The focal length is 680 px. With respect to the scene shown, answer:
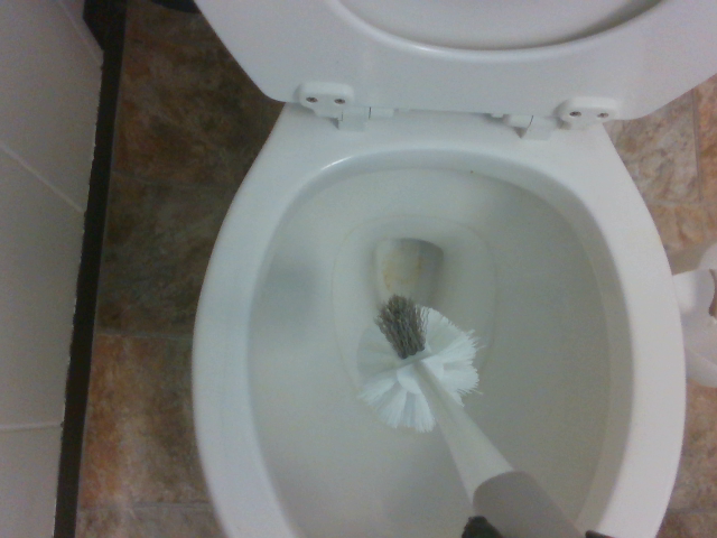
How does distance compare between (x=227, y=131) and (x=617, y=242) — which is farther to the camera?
(x=227, y=131)

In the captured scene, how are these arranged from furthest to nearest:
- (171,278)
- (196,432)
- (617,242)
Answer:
(171,278) > (617,242) > (196,432)

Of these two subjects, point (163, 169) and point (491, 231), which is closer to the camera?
point (491, 231)

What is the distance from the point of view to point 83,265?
29.71 inches

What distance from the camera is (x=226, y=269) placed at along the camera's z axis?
0.48 meters

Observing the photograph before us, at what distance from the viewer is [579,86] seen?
0.46 metres

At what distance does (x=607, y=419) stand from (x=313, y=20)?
13.74 inches

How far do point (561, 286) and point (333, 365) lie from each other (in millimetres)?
220

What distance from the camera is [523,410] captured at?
59.7 centimetres

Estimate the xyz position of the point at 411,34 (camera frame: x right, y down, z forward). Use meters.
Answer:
(0.031, -0.138, 0.417)

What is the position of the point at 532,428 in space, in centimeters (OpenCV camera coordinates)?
(14.6, 14.2, 58.0)

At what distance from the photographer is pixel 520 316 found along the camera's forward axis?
2.091ft

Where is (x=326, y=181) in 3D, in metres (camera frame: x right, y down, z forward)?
(-0.026, -0.061, 0.518)

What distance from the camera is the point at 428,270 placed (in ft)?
2.56

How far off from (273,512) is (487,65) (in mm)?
325

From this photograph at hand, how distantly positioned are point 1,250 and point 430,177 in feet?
1.19

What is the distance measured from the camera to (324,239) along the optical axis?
0.62 meters

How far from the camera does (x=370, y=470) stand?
597 mm

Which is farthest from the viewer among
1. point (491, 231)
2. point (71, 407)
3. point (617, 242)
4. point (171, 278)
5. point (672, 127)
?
point (672, 127)

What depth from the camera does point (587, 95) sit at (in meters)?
0.47

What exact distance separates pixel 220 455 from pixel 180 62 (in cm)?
59.4

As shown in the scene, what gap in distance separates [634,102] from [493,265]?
240 millimetres

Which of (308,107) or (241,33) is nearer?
(241,33)
